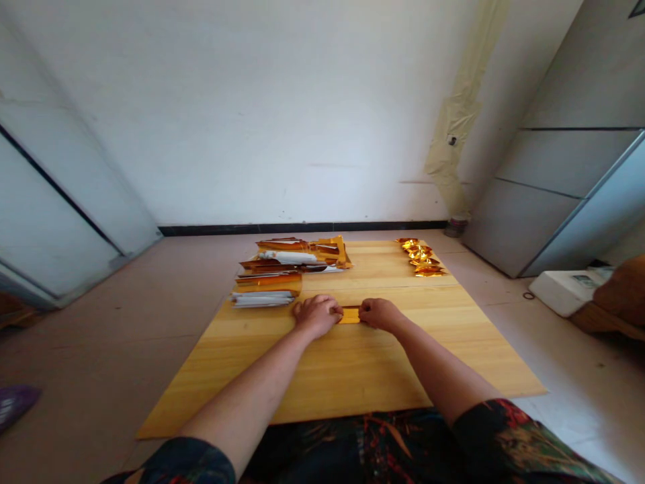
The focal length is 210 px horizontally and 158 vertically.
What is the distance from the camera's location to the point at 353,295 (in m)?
0.525

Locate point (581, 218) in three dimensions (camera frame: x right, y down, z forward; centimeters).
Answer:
(131.3, -16.2, 83.8)

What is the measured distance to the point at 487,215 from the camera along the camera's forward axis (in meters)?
1.378

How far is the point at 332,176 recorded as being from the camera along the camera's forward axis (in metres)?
1.605

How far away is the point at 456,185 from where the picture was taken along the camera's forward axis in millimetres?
1574

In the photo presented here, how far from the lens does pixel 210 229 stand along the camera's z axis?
1.924m

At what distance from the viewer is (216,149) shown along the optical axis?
4.862ft

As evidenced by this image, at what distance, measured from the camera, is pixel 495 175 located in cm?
124.1

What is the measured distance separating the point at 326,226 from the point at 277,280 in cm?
139.2

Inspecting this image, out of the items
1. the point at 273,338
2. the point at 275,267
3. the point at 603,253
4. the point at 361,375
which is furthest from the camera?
the point at 603,253

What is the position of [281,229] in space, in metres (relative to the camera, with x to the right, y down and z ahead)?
(-0.328, -0.142, 1.890)

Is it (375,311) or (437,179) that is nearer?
(375,311)

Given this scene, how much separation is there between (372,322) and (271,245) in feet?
1.456

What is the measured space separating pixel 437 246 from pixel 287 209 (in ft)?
4.182

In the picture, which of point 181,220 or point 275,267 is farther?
point 181,220

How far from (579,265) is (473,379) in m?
1.840

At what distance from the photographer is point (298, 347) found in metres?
0.350

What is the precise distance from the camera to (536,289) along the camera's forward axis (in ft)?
3.346

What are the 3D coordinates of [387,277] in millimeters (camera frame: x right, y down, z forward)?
(184, 134, 575)

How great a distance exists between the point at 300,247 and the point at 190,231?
5.350 feet

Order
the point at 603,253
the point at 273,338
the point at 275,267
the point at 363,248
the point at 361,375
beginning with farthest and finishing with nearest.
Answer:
the point at 603,253 > the point at 363,248 > the point at 275,267 > the point at 273,338 > the point at 361,375

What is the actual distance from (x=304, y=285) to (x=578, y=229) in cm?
147.7
